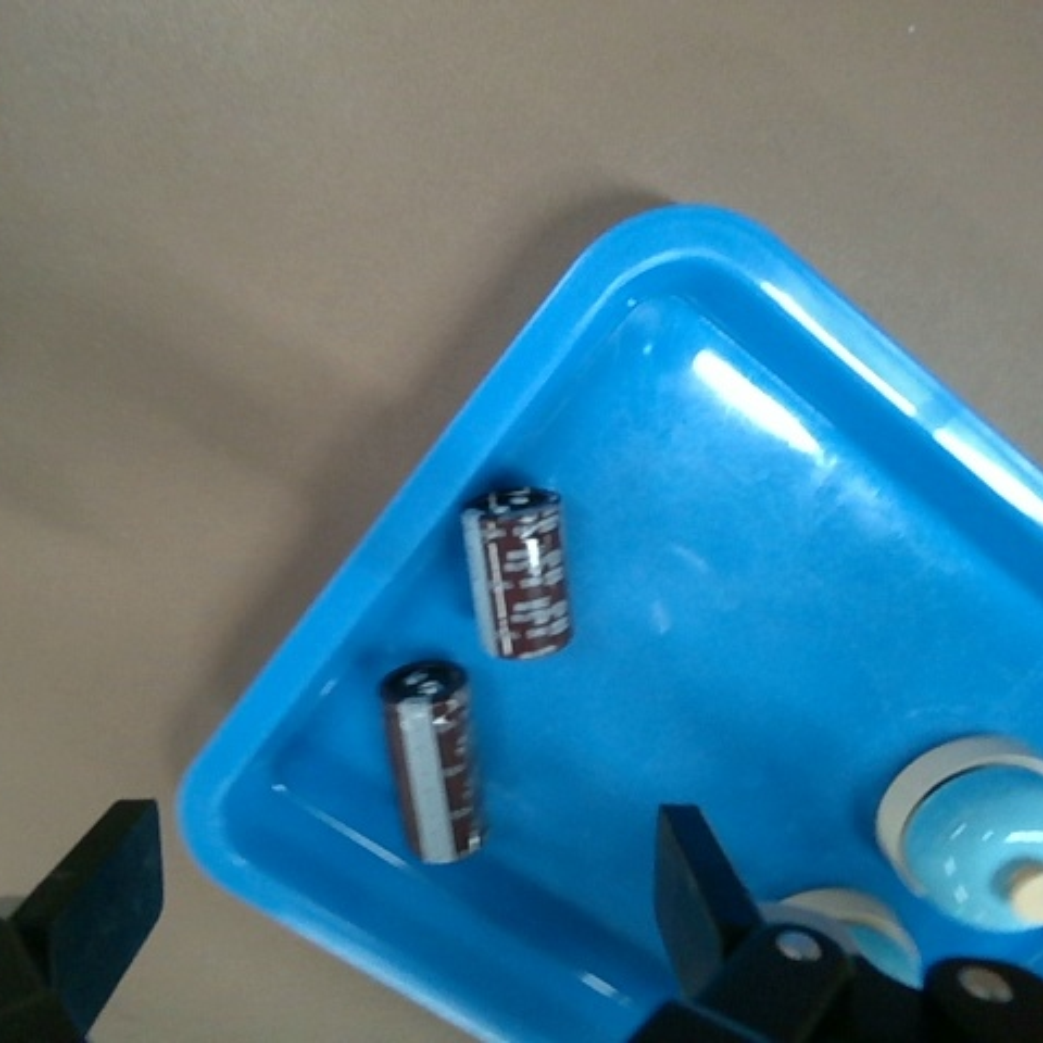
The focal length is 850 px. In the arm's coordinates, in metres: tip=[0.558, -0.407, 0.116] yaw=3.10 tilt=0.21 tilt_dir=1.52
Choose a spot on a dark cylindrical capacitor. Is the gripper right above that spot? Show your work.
Dark cylindrical capacitor: pixel (422, 694)
Where the gripper would land: (429, 614)
Offset right in the image ~ -0.002 m
Offset up in the image ~ -0.017 m
Image right, in the arm's axes = (cos(yaw), sin(yaw)) = (cos(3.10), sin(3.10)) = (-0.999, 0.042)
Image up, in the arm's axes = (-sin(yaw), cos(yaw)) = (-0.042, -0.999)
Move = offset right * image right + offset up * image up = -0.002 * (-0.999, 0.042) + (-0.017) * (-0.042, -0.999) = (0.003, 0.017) m
Goal = tip + move = (0.558, -0.407) + (0.003, 0.017) = (0.561, -0.390) m
Length of the move = sqrt(0.003**2 + 0.017**2) = 0.017 m
Lined up (within 0.02 m)? 0.017 < 0.02, so yes
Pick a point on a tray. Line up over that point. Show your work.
Tray: pixel (828, 581)
Where the gripper would land: (429, 614)
Offset right in the image ~ 0.130 m
Offset up in the image ~ 0.010 m
Image right, in the arm's axes = (cos(yaw), sin(yaw)) = (cos(3.10), sin(3.10)) = (-0.999, 0.042)
Image up, in the arm's axes = (-sin(yaw), cos(yaw)) = (-0.042, -0.999)
Move = offset right * image right + offset up * image up = 0.130 * (-0.999, 0.042) + 0.010 * (-0.042, -0.999) = (-0.130, -0.005) m
Goal = tip + move = (0.558, -0.407) + (-0.130, -0.005) = (0.428, -0.412) m
Length of the move = sqrt((-0.130)**2 + (-0.005)**2) = 0.130 m
Lined up before the move (within 0.02 m)? 0.130 >= 0.02, so no
